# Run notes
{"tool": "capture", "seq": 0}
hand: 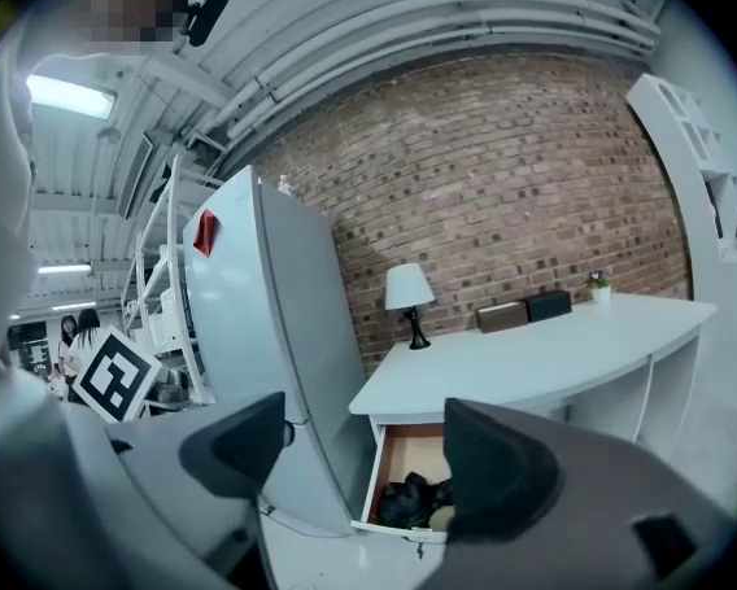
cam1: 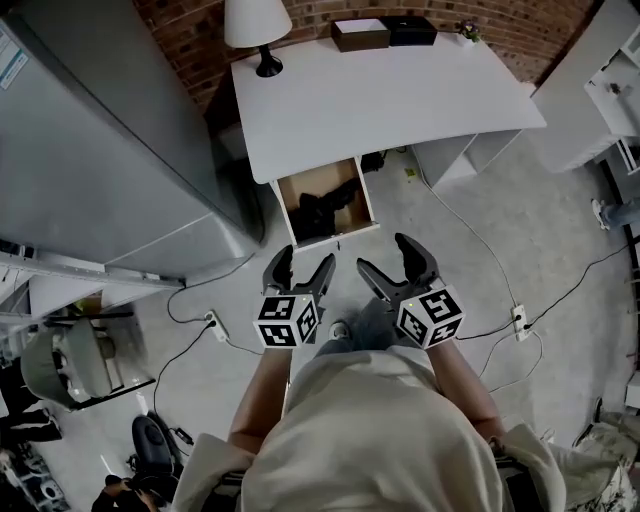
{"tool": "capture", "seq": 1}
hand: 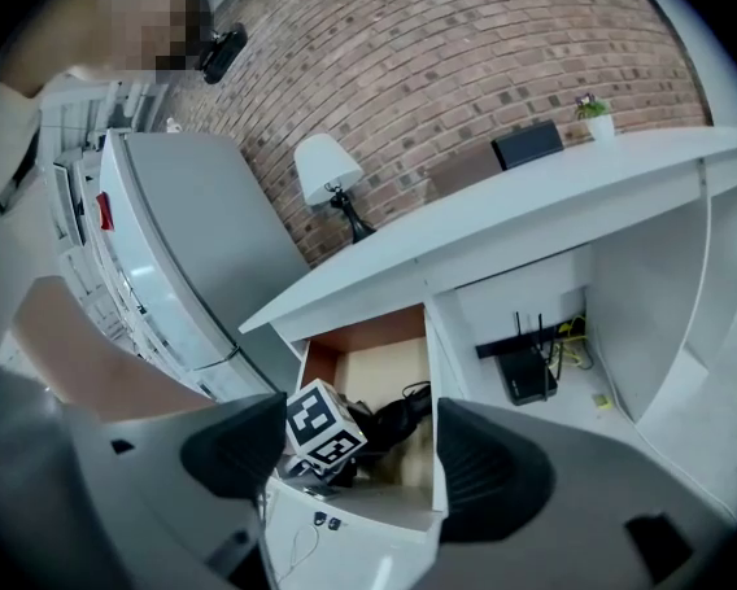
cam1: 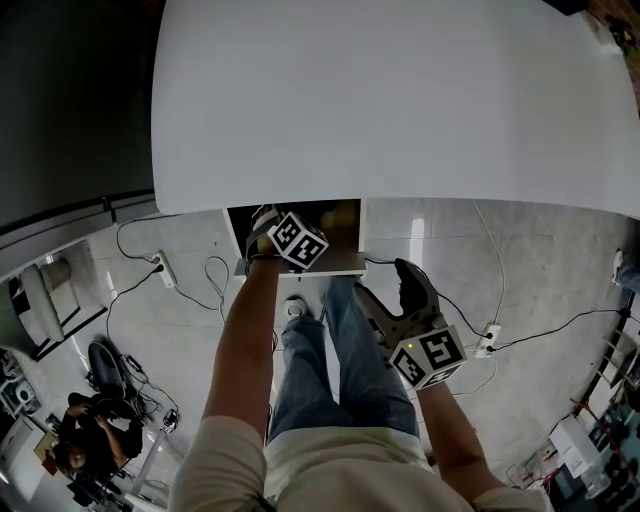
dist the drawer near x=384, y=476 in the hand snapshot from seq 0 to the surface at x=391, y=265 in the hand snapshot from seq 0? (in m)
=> It's about 0.875 metres.
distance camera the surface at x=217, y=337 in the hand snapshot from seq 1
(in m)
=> 0.428 metres.
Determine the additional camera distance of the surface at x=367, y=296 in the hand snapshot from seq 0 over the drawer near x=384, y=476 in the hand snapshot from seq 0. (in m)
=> The surface at x=367, y=296 in the hand snapshot from seq 0 sits 0.620 metres further back.
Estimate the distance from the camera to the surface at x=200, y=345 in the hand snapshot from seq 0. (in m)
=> About 0.645 metres from the camera.
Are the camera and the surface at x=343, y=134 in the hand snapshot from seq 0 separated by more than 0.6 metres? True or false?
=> True
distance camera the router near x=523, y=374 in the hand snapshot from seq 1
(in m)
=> Close to 0.586 metres.
